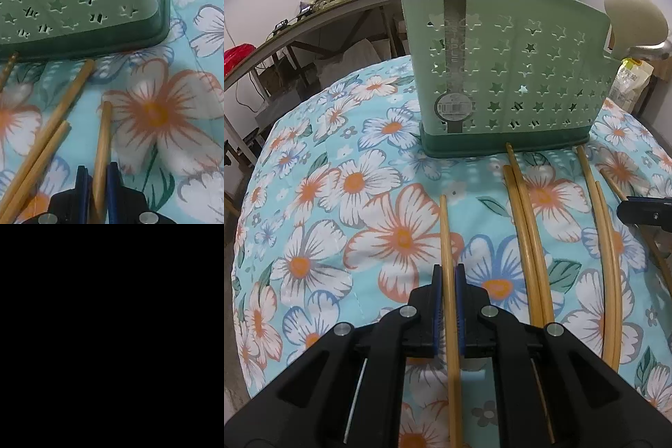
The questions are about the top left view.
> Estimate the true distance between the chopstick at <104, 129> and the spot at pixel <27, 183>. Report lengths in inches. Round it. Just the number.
2
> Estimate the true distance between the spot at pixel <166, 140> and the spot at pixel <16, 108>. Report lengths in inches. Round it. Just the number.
4
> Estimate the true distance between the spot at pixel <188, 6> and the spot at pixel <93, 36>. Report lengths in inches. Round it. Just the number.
3
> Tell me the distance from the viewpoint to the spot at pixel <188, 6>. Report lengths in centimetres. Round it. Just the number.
15
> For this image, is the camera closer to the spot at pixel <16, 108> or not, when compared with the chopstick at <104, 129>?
no
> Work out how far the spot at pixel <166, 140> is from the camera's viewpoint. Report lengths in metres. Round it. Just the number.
0.12
